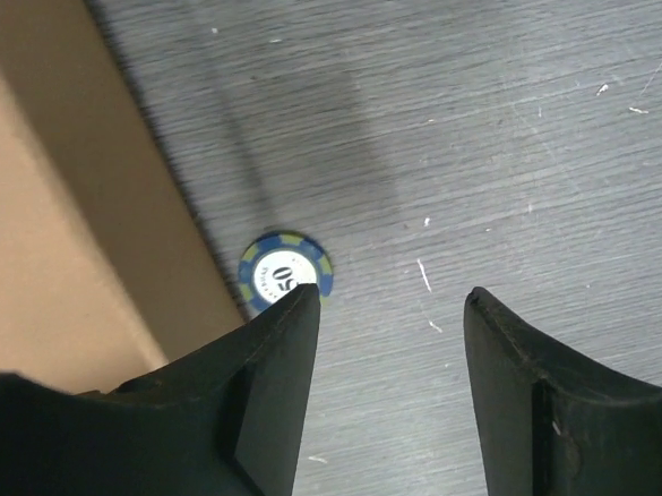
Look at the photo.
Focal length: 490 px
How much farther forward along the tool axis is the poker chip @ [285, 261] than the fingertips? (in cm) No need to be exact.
The poker chip @ [285, 261]: 4 cm.
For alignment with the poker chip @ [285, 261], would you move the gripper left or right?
The poker chip @ [285, 261]? left.
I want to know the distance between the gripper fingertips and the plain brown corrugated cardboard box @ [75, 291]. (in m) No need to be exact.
Estimated at 0.14 m.
